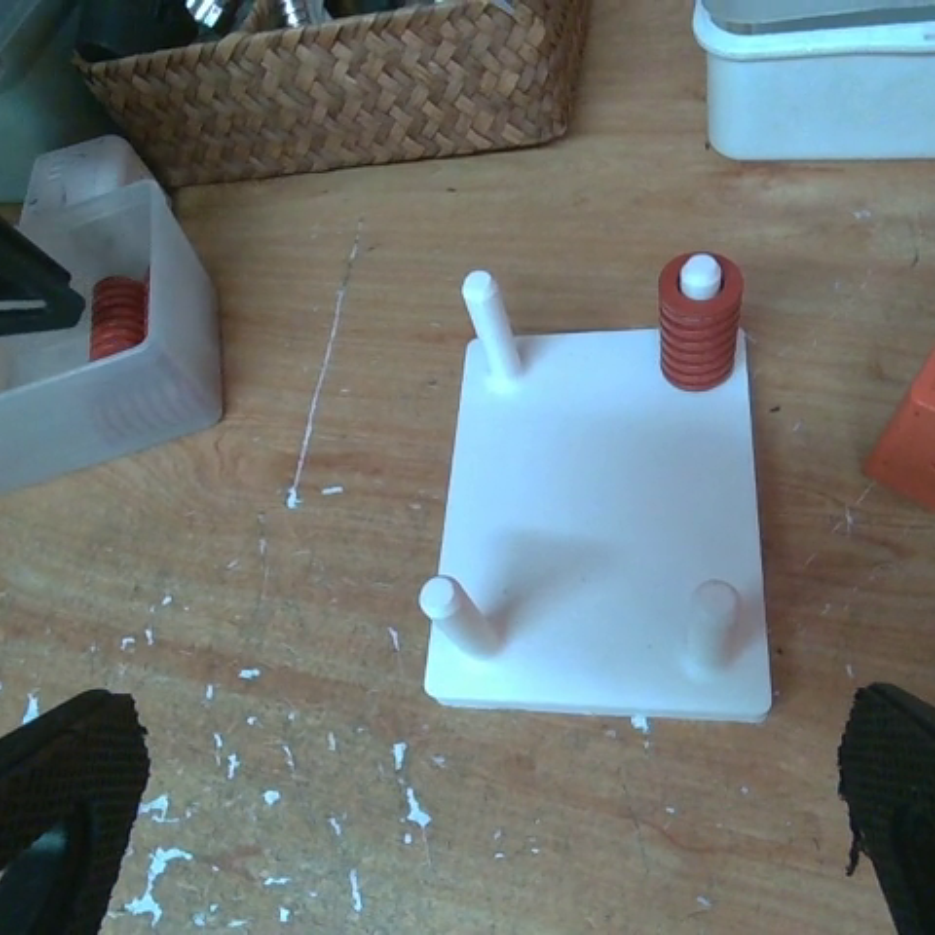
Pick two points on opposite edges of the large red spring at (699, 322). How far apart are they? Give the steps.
Real size ≈ 2.8 cm
Edge pixels: (659, 322), (739, 322)
Size in pixels = 739 − 659 = 80 px
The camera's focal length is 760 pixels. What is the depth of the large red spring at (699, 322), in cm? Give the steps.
Distance = focal length × real size ÷ size in pixels = 760 × 2.8 ÷ 80 = 26.6 cm
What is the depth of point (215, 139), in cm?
42.3
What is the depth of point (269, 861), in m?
0.272
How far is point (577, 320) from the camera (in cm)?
35.7
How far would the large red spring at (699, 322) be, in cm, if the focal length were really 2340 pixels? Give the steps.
Distance = focal length × real size ÷ size in pixels = 2340 × 2.8 ÷ 80 = 81.9 cm
